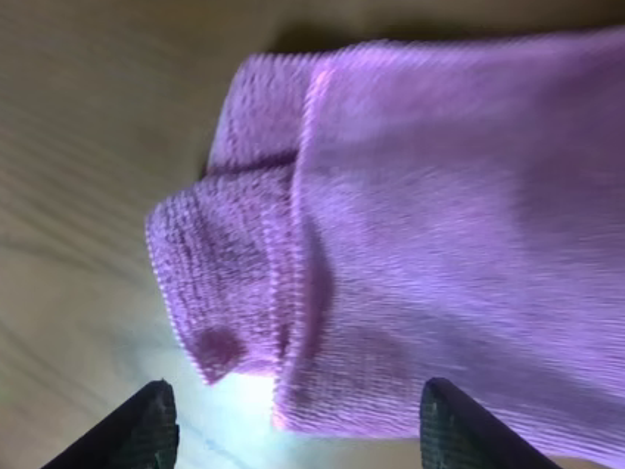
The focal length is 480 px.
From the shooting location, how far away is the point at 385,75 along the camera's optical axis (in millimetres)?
147

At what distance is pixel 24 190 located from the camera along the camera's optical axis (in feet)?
0.70

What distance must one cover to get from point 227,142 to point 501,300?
10.5cm

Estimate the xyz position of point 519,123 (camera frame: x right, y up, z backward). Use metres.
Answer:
(0.060, 0.032, -0.142)

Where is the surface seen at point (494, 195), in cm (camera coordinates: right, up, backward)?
(5.5, 1.2, -14.7)

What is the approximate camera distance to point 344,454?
211 mm

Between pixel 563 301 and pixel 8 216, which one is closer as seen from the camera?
pixel 563 301

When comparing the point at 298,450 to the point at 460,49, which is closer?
the point at 460,49

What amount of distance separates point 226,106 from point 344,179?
4.9 centimetres

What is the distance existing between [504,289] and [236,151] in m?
0.10

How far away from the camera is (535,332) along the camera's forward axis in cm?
15.5

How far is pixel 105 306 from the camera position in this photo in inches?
8.70

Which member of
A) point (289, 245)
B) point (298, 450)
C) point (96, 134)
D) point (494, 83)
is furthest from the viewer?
point (298, 450)

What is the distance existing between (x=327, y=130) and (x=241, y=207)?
41 mm

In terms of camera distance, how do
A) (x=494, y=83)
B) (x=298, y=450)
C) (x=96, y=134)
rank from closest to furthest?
(x=494, y=83) → (x=96, y=134) → (x=298, y=450)

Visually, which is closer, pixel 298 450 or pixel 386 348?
pixel 386 348

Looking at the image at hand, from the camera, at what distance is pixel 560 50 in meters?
0.14

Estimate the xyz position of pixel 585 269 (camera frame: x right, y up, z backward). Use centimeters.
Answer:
(8.2, -1.1, -14.7)

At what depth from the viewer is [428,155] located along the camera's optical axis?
14.8 cm

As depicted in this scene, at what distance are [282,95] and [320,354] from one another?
9.2 centimetres

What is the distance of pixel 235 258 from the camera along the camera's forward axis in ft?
0.57

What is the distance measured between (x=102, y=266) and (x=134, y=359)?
0.05 m

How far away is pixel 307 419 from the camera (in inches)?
6.89
